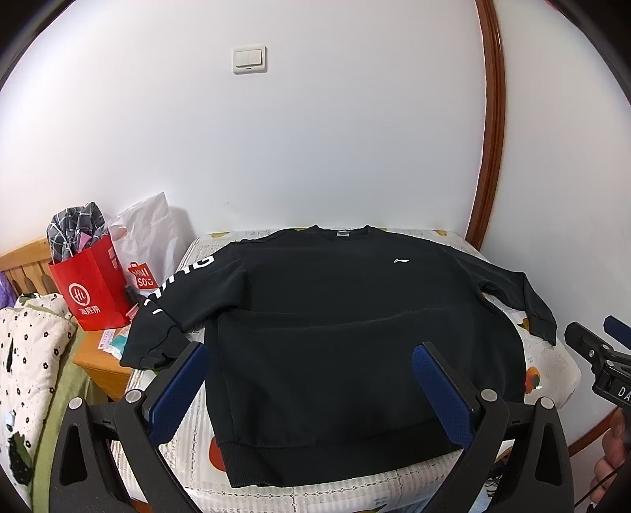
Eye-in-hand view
The spot at pixel <336, 463> has a depth from the camera of 20.7 centimeters.
Relative to the camera, the spot at pixel <406, 134> is deeper than the spot at pixel <263, 346> by 24.5 centimeters.
From the lens, the spot at pixel <511, 234> is about 60.0 centimeters away.
